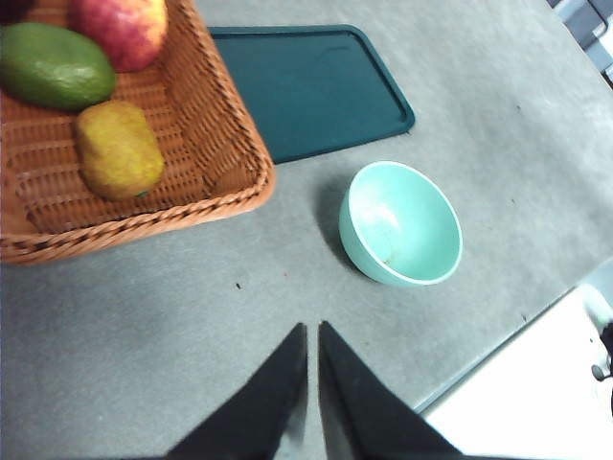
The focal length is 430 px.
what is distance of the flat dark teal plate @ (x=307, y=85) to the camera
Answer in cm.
Roughly 48.0 cm.

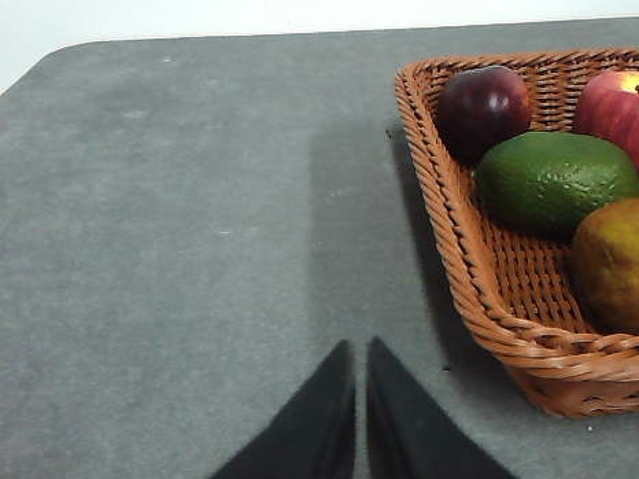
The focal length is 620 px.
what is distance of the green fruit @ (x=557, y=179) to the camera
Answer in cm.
Roughly 30.2 cm.

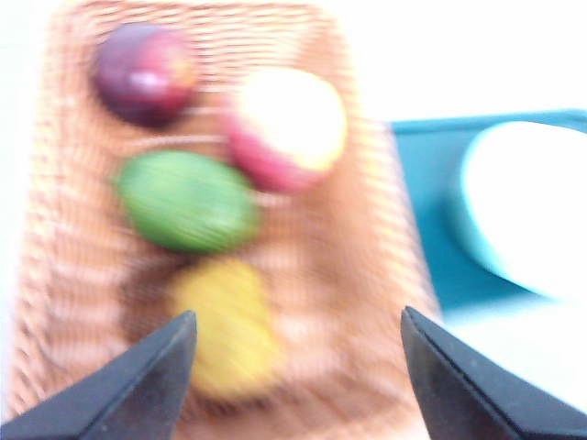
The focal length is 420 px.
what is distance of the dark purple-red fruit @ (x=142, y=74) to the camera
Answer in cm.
Roughly 24.1 cm.

